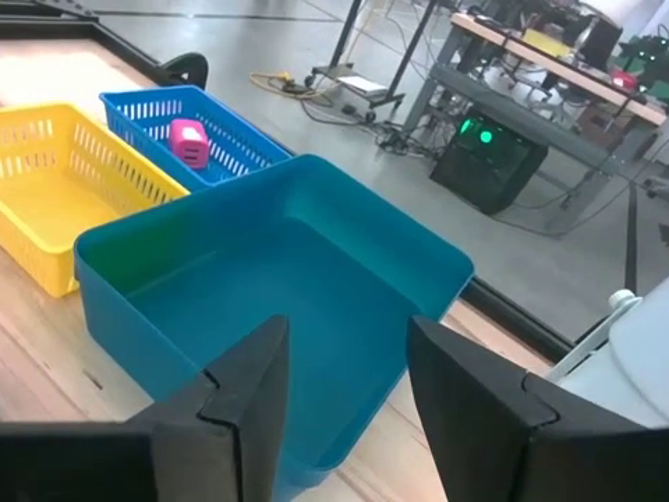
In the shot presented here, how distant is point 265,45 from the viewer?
3652 millimetres

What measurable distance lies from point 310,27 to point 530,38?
7.708ft

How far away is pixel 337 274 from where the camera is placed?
0.42m

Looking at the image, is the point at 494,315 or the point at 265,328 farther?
the point at 494,315

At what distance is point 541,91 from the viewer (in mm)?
2792

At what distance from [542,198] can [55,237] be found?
336.2 centimetres

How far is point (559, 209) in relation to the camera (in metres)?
3.10

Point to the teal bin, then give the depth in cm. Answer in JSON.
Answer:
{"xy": [279, 280], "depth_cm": 38.1}

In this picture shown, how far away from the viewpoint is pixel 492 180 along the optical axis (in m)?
2.75

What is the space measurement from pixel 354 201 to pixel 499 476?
0.37 metres

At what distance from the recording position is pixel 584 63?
2557mm

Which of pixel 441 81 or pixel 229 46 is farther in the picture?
pixel 229 46

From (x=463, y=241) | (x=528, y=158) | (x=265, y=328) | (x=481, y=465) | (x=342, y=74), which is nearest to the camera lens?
(x=481, y=465)

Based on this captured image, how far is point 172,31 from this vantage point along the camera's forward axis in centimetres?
320.1

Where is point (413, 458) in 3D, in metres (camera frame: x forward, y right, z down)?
(0.302, 0.052, 0.137)

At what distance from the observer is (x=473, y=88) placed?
2.73 metres

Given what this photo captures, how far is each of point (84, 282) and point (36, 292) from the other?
0.07 meters

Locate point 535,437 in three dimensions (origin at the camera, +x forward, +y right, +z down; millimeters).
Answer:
(59, 26, 24)
